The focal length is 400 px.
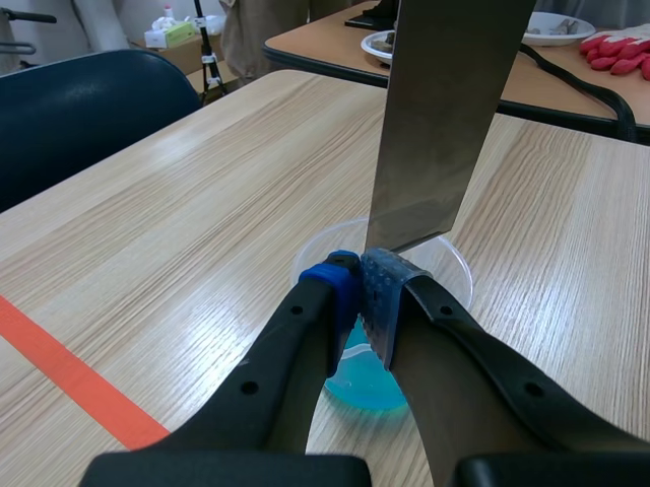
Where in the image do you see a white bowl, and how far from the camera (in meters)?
(554, 24), 0.784 meters

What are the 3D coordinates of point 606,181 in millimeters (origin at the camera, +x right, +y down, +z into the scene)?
(295, -75, 417)

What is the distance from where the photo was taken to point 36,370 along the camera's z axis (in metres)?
0.28

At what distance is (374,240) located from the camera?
0.15 metres

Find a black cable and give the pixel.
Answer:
(579, 85)

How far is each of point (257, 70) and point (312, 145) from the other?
0.76 m

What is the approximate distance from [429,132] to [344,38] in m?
0.76

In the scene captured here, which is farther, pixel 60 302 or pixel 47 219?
pixel 47 219

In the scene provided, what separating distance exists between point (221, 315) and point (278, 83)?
1.493 feet

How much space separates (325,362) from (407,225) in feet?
0.22

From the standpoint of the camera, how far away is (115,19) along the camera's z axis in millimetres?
1988

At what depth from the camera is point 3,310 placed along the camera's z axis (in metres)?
0.31

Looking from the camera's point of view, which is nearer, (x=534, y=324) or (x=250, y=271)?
(x=534, y=324)

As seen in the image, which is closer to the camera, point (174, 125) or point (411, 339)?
point (411, 339)

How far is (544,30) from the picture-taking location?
769 mm

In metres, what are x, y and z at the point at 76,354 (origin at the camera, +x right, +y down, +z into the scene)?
(-0.180, 0.074, 0.283)

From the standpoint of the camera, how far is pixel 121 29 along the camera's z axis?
2.04 metres

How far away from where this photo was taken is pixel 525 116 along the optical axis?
547 millimetres

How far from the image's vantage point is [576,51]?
692mm
